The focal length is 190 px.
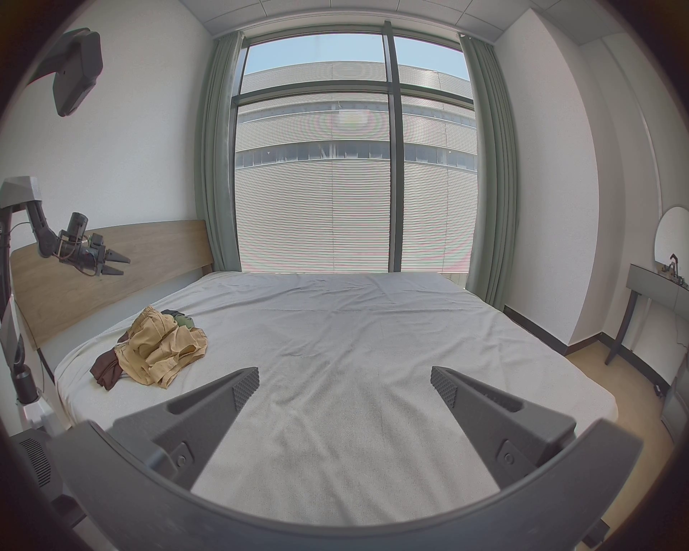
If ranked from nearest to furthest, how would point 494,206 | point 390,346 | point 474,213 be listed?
point 390,346 → point 494,206 → point 474,213

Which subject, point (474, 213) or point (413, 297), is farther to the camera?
point (474, 213)

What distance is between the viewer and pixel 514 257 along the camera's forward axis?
1.280 m

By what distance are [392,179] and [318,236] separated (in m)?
0.773

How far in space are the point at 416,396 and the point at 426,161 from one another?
1625 mm

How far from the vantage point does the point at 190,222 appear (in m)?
1.180

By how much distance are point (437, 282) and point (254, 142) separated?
1908 millimetres

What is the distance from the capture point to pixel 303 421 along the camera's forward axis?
32.4 centimetres

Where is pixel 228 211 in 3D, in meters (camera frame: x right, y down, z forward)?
(-0.962, -0.530, 1.348)

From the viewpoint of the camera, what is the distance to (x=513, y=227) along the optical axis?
124.1cm

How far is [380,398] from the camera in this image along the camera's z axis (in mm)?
376

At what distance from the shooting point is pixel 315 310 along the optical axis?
0.833 metres

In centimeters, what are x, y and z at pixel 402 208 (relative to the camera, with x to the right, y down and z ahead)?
(46.1, -52.6, 137.6)

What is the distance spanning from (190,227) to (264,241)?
2.080ft

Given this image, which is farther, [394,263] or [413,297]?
[394,263]

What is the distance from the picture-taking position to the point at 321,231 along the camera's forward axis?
5.038 feet

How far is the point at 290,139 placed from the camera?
1.346 meters

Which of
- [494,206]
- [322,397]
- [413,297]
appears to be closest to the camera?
[322,397]

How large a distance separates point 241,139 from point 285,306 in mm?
1610

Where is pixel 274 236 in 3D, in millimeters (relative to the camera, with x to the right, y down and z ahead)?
(-600, -340, 1534)

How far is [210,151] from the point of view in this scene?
3.791ft

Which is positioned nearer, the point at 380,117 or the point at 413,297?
the point at 413,297

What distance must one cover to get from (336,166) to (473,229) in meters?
1.305
